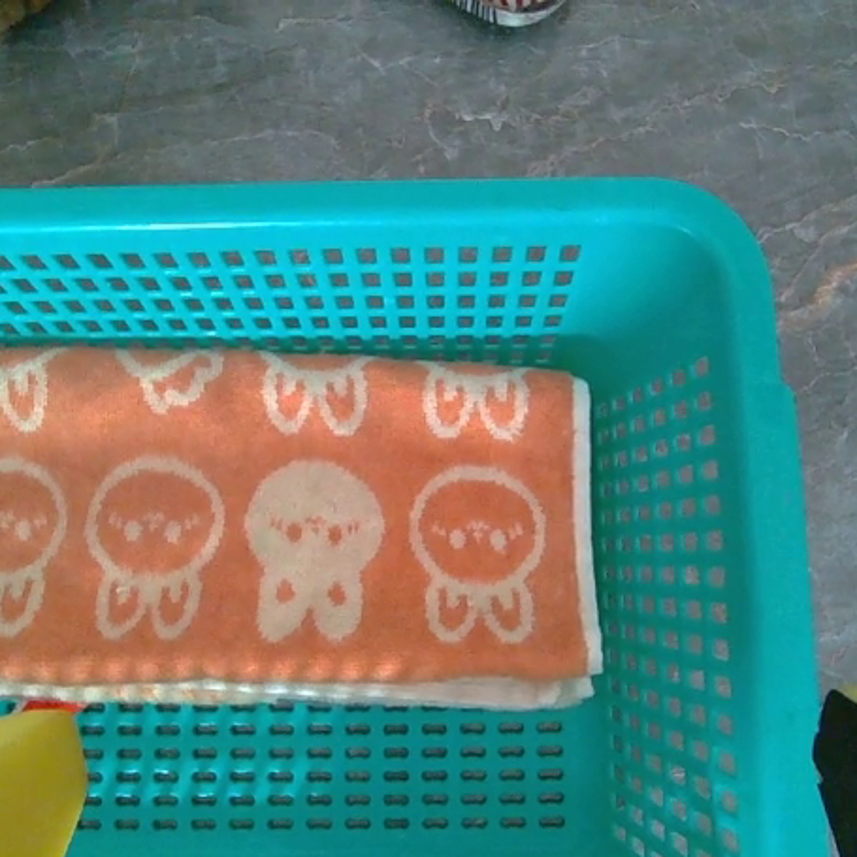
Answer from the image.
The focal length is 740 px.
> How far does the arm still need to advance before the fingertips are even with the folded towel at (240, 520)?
16 centimetres along the approach axis.
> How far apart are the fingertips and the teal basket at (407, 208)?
Around 16 centimetres to the teal basket at (407, 208).
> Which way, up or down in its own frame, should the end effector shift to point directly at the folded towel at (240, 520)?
The gripper should go down.
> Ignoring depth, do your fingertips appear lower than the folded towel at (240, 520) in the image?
Yes.
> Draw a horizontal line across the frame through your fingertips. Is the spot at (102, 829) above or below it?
In the frame, the spot at (102, 829) is below the fingertips.
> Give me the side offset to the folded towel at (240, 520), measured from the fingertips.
Approximately 8 centimetres left.
